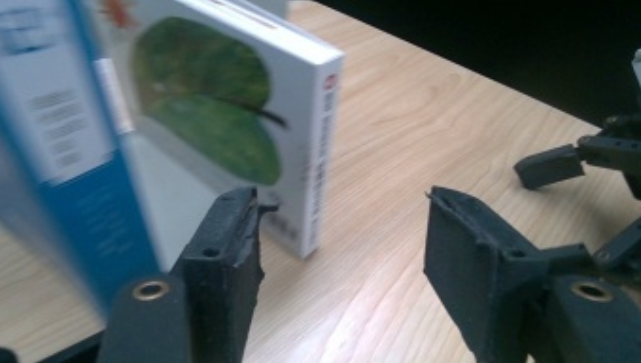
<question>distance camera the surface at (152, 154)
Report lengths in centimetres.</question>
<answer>Around 29.8 cm.</answer>
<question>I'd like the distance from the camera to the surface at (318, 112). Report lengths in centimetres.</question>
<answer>Around 17.8 cm.</answer>
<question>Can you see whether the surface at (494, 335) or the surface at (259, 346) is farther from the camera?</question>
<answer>The surface at (259, 346).</answer>
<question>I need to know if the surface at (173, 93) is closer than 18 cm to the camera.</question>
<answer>No.</answer>
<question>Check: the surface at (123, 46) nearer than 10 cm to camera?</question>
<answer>No.</answer>
